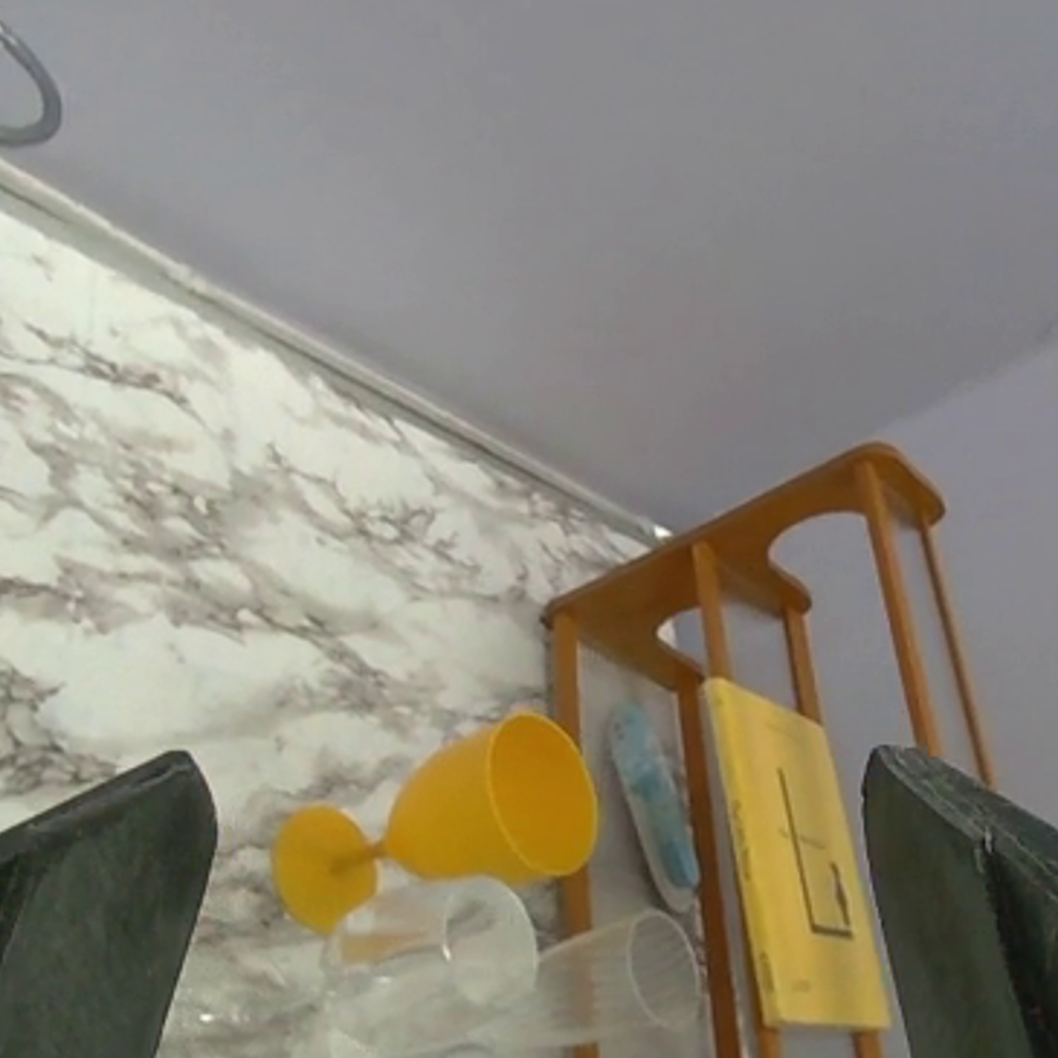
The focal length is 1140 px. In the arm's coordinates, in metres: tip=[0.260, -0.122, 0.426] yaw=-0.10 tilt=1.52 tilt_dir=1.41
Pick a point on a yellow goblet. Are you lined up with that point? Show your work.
Yellow goblet: at (485, 827)
Going straight down, the gripper lands: left of the image
Gap right in the image: about 0.248 m
Gap up in the image: about 0.164 m
Image right, in the arm's axes = (cos(yaw), sin(yaw)) = (cos(-0.10), sin(-0.10)) = (0.995, -0.100)
Image up, in the arm's axes = (-sin(yaw), cos(yaw)) = (0.100, 0.995)
Move = gap right * image right + gap up * image up = 0.248 * (0.995, -0.100) + 0.164 * (0.100, 0.995) = (0.263, 0.138) m
Target = tip + move = (0.260, -0.122) + (0.263, 0.138) = (0.523, 0.016) m
Length of the move = sqrt(0.263^2 + 0.138^2) = 0.297 m
Lined up (within 0.02 m)? 0.297 >= 0.02, so no
